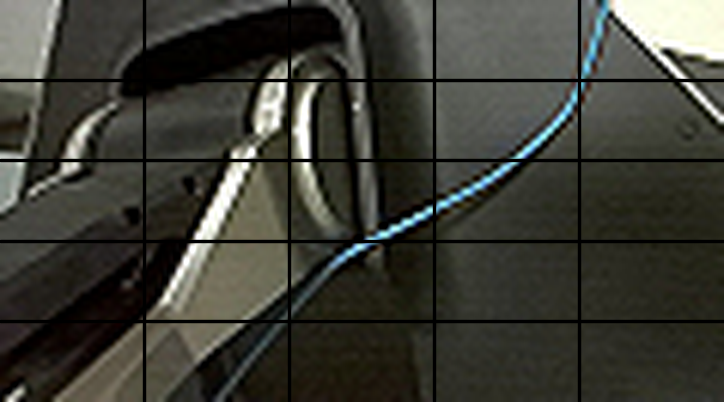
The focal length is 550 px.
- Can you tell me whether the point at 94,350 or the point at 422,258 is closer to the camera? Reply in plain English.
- The point at 94,350, I think.
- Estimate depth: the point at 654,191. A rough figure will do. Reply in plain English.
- Estimated at 31cm.
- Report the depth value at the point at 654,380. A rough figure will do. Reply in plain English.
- Depth: 32cm.
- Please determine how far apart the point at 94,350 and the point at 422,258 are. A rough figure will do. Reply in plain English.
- Just about 20cm.
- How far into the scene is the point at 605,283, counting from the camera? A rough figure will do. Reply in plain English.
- The point at 605,283 sits about 32cm away.
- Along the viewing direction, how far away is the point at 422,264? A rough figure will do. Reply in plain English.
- It's 35cm away.
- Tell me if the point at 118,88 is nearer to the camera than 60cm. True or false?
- true
